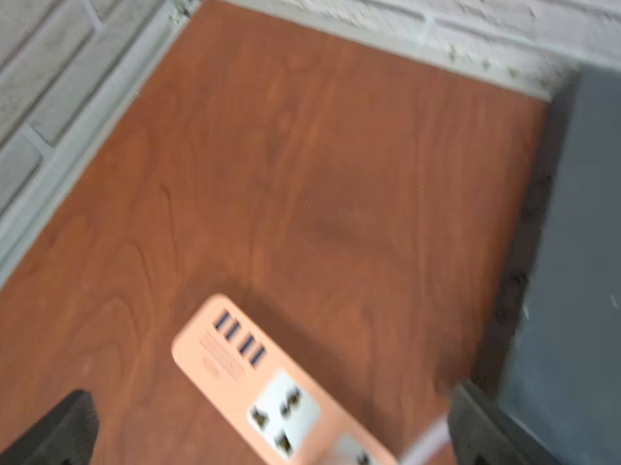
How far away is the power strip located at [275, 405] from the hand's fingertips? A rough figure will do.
I'd put it at 14 cm.
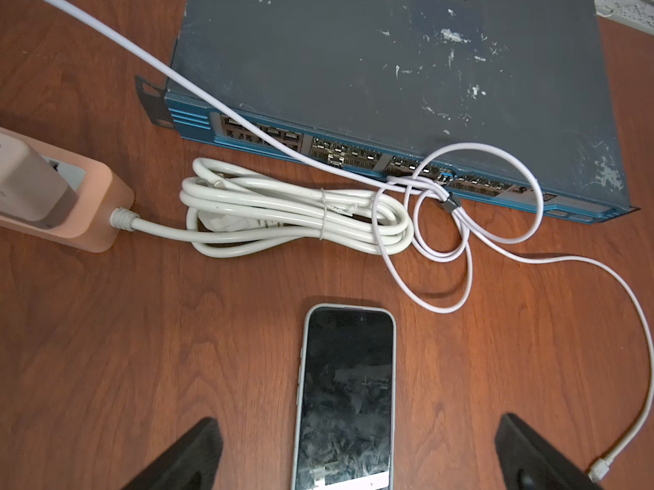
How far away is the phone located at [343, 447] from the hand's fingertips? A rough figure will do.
I'd put it at 14 cm.
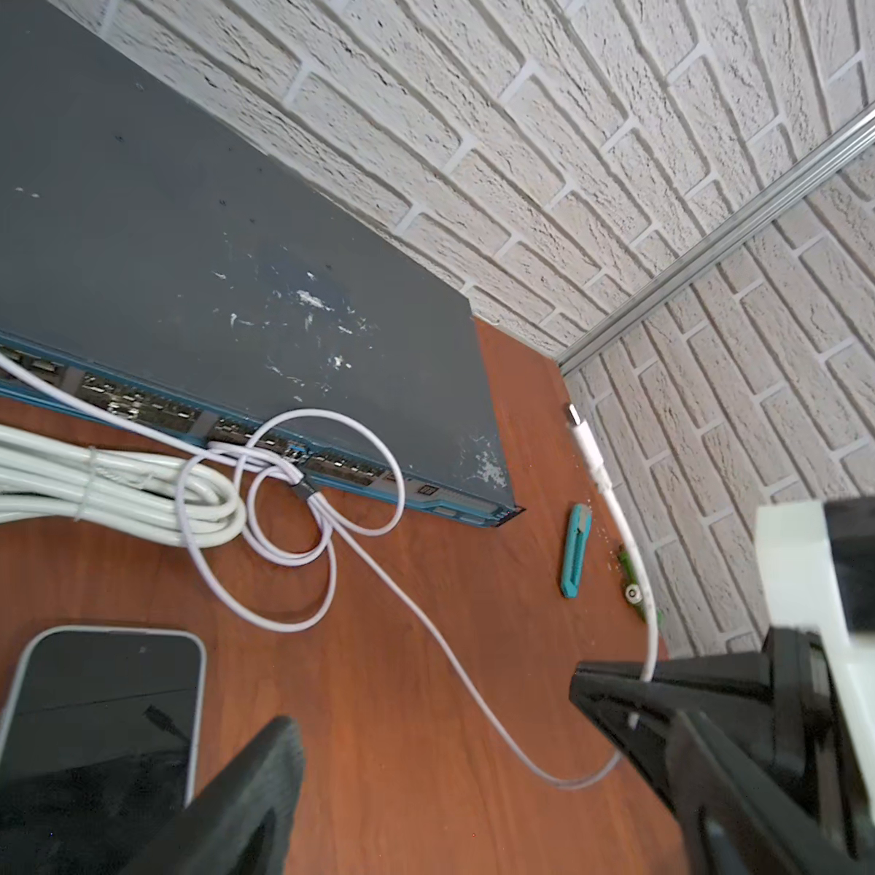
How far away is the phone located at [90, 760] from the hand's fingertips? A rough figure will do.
I'd put it at 22 cm.
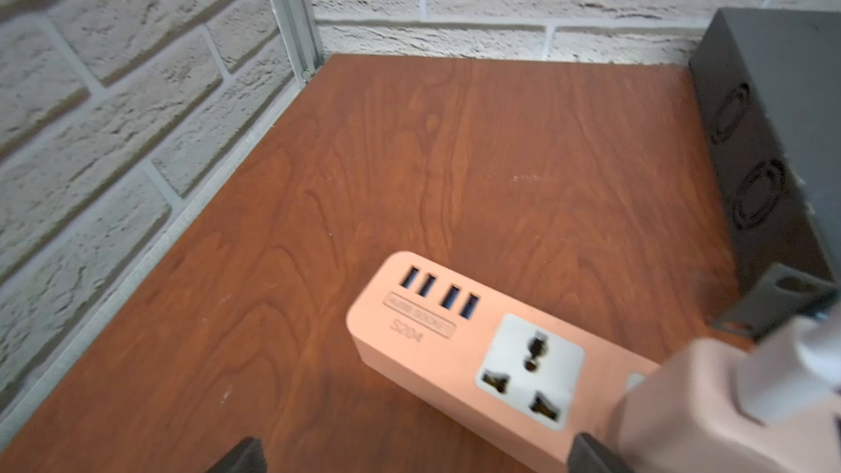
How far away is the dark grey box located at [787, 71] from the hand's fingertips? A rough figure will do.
I'd put it at 31 cm.
